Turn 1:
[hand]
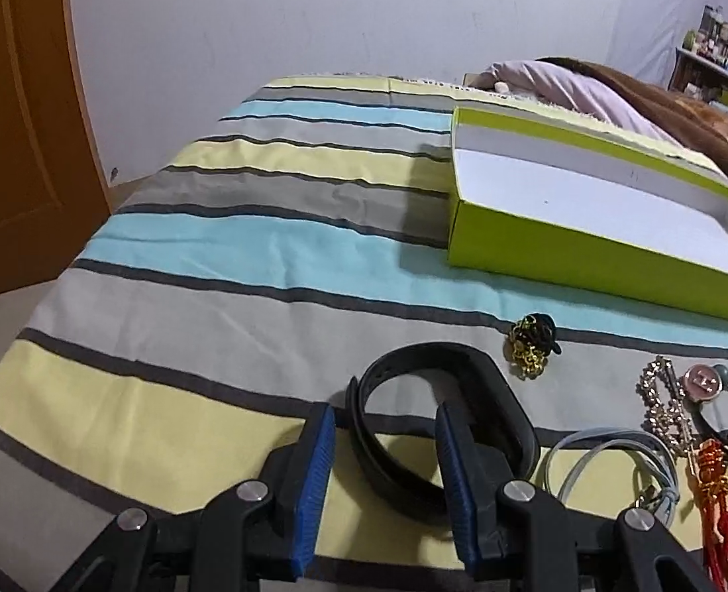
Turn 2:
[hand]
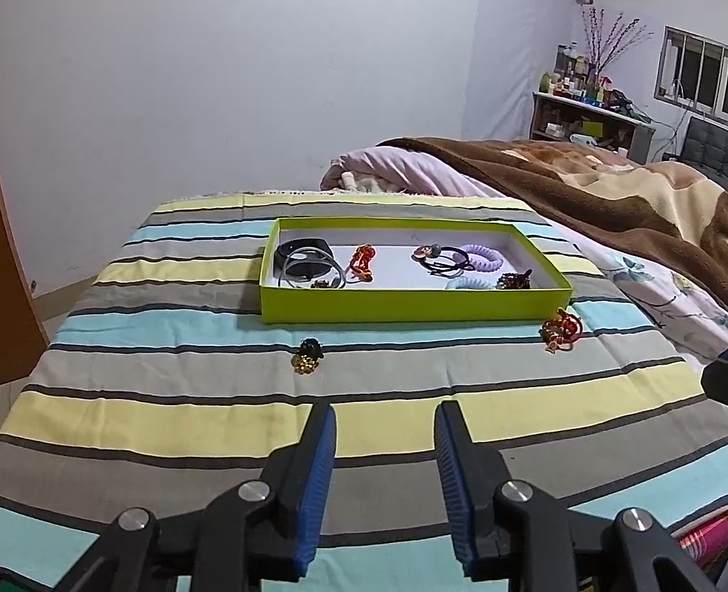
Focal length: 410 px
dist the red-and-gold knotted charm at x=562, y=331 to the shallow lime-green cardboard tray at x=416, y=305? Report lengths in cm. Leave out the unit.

14.0

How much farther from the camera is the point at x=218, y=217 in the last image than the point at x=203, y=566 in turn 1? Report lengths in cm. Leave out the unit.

46.0

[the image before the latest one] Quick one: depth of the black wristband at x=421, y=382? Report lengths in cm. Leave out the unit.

14.5

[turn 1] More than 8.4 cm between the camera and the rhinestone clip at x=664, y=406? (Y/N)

Y

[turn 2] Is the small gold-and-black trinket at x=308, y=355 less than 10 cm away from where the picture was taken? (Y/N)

N

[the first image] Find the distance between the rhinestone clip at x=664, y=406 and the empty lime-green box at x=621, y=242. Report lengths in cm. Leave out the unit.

7.6

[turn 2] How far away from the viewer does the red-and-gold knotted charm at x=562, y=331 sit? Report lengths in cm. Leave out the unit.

34.0

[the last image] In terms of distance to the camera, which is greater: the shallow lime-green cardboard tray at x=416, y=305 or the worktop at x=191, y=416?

shallow lime-green cardboard tray

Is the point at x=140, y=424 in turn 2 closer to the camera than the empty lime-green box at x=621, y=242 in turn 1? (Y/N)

N

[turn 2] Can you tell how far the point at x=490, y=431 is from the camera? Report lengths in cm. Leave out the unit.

24.4

